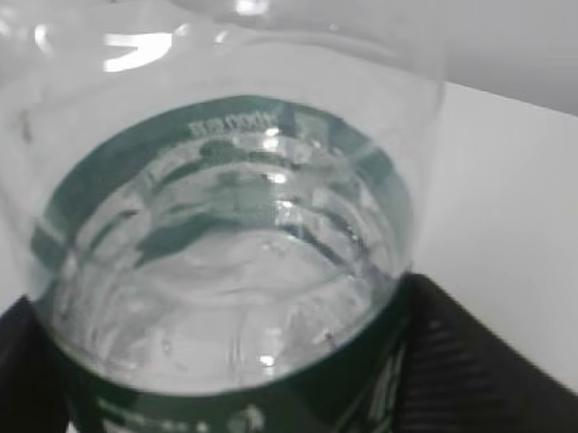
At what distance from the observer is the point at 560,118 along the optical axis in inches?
14.36

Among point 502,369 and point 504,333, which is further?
point 504,333

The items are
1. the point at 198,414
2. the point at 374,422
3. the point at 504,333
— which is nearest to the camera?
the point at 198,414

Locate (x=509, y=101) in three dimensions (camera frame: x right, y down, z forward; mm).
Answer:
(118, -62, 379)

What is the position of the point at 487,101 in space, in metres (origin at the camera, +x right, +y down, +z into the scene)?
(0.107, -0.062, 0.380)

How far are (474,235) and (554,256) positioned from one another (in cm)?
3.2

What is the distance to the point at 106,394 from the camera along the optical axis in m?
0.086

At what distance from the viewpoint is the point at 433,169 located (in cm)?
33.8

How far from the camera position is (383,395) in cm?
10.7

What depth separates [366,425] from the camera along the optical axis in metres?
0.104

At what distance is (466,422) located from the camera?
0.295 ft

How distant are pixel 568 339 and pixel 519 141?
12.1 centimetres

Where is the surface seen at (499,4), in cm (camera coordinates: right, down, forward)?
(11.3, -11.4, 37.7)

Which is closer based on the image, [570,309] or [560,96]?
[570,309]

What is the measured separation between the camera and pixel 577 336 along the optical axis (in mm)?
263

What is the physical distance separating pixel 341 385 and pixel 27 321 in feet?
0.147

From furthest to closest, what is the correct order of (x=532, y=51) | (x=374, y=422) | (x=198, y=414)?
(x=532, y=51)
(x=374, y=422)
(x=198, y=414)

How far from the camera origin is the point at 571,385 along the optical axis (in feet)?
0.816

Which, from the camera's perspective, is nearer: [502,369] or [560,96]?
[502,369]

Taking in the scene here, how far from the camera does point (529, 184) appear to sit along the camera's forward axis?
1.072 ft

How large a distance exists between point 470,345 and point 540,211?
23.5 cm

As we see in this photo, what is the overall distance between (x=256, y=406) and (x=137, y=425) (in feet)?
0.050
